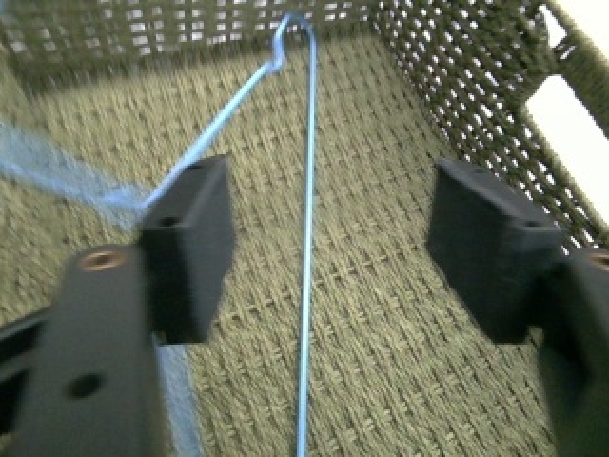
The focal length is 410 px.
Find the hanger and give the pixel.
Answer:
(305, 237)

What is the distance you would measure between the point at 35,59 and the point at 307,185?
18.4 cm

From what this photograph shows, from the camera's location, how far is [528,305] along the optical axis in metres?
0.084

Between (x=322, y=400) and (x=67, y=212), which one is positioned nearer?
(x=322, y=400)

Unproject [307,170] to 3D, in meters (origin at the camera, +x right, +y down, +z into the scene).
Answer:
(0.002, -0.036, 0.258)

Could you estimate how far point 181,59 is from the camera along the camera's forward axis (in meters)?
0.280

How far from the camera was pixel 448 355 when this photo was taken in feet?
0.743

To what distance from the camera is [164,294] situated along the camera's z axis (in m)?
0.083

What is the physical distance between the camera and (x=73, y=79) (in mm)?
260

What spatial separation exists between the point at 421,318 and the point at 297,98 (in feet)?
0.539

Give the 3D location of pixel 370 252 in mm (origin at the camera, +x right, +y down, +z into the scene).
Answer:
(39, 14, 244)

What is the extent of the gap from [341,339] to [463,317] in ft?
0.246

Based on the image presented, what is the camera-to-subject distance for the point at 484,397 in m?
0.221

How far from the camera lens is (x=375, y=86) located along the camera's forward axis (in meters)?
0.300

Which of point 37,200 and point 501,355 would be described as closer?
point 37,200

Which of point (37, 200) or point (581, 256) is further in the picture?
point (37, 200)

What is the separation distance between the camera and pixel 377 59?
311mm

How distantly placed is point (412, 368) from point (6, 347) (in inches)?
7.56
